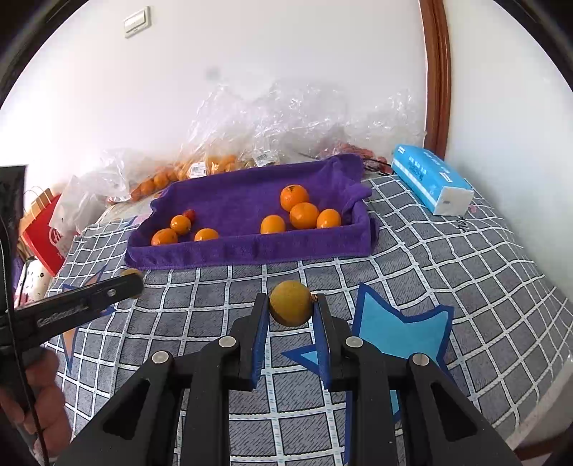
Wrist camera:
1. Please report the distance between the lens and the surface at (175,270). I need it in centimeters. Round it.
The surface at (175,270) sits about 26 cm away.
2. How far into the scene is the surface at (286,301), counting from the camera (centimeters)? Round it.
The depth is 11 cm.
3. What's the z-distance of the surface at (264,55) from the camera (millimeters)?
Its depth is about 384 mm.
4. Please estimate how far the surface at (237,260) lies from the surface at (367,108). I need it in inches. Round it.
About 20 in apart.
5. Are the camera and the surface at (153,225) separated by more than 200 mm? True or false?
true
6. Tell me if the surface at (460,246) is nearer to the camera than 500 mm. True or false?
true
